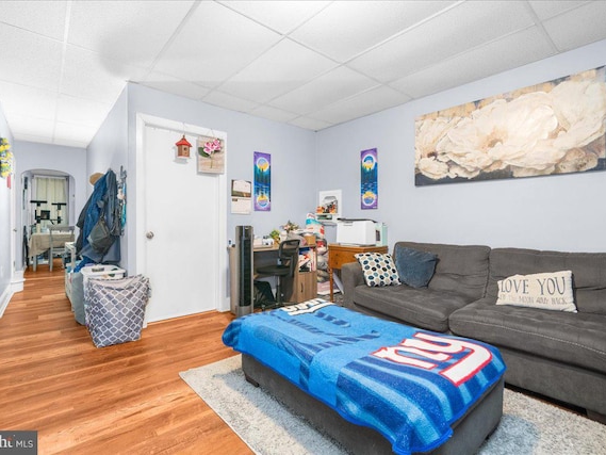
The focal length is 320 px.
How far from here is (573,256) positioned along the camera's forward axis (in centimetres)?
248

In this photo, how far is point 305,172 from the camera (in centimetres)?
491

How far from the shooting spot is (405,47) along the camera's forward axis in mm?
2601

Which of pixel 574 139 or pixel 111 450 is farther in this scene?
pixel 574 139

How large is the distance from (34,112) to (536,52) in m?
5.88

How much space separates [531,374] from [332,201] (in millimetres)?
3184

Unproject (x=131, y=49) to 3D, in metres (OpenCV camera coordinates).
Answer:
(-1.42, -1.47, 2.65)

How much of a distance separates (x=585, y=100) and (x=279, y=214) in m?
3.40

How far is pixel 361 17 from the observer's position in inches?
87.5

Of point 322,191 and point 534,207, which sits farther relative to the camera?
point 322,191

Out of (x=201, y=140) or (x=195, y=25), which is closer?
(x=195, y=25)

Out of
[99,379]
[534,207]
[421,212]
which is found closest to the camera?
[99,379]

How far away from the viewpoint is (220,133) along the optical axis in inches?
156

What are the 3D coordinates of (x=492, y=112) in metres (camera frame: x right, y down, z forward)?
(1.82, -1.11, 3.06)

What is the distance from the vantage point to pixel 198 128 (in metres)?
3.79

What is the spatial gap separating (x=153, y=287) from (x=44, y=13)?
8.25 ft

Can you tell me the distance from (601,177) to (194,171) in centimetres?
387

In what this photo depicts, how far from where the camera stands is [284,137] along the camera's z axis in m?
4.67

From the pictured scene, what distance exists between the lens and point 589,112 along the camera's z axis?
2.51 meters

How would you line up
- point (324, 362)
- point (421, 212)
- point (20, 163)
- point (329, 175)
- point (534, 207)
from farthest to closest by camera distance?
point (20, 163), point (329, 175), point (421, 212), point (534, 207), point (324, 362)

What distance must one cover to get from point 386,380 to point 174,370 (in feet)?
5.88

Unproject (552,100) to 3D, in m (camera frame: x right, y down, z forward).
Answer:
(2.12, -1.08, 2.70)

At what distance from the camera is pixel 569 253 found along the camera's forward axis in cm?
255
